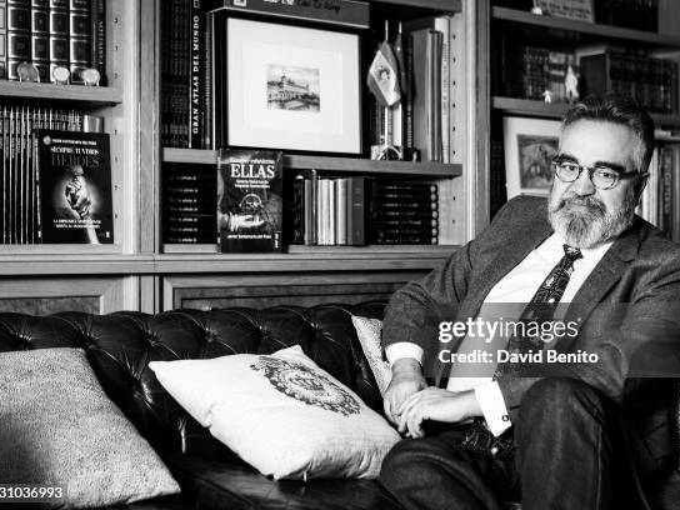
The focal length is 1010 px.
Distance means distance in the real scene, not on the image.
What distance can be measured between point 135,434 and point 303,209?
1.16 meters

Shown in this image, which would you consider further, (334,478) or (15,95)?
(15,95)

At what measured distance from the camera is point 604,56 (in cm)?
364

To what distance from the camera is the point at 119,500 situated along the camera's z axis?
71.8 inches

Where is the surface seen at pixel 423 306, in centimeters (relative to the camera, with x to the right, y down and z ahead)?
(20, 13, 246)

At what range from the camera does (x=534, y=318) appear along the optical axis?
7.42 feet

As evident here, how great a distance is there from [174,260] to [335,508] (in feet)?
3.55

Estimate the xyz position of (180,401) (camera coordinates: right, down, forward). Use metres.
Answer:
(-0.34, 0.31, 2.14)

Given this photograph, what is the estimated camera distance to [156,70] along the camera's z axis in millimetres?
2650

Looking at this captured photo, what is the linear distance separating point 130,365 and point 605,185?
1.15 m

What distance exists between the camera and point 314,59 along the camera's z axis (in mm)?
2988

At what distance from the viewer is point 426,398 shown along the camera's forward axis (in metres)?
2.12

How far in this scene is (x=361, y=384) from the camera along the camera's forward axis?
247 centimetres

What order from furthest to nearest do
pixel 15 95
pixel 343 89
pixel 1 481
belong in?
pixel 343 89, pixel 15 95, pixel 1 481

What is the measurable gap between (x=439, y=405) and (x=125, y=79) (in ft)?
4.00

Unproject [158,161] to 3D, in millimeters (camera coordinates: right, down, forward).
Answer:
(-480, -246, 2668)

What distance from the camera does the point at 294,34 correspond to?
2950 mm

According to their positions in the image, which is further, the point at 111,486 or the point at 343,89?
the point at 343,89

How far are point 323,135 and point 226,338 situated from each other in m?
0.88

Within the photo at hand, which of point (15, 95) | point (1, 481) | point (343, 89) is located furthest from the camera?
point (343, 89)

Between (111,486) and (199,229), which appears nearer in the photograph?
(111,486)

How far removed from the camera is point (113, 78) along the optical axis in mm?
2673

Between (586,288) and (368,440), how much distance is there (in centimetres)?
59
